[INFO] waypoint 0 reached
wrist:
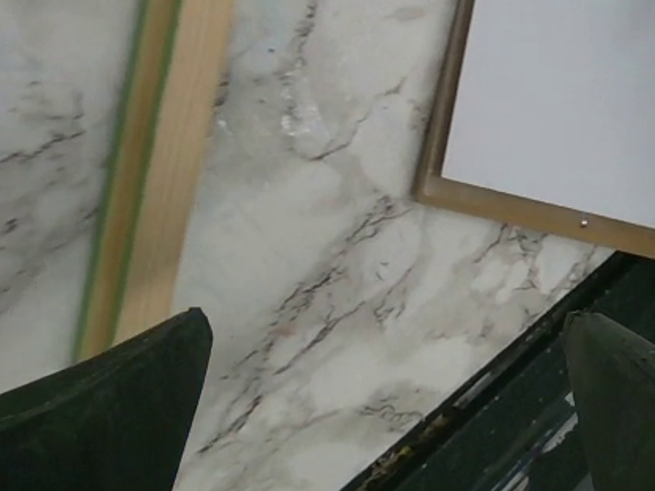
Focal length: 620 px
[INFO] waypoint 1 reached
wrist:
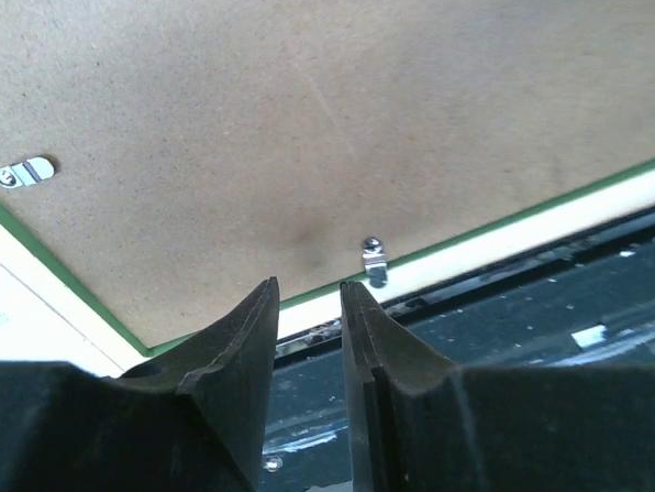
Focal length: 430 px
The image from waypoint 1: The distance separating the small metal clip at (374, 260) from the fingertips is 31 mm.
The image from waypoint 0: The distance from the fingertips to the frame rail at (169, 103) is 95 mm.
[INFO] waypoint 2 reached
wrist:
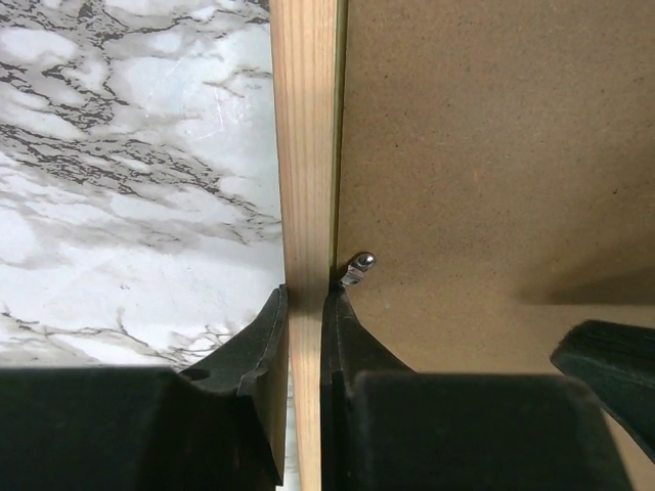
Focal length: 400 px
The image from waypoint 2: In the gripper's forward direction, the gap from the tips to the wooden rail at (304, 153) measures 11 mm.
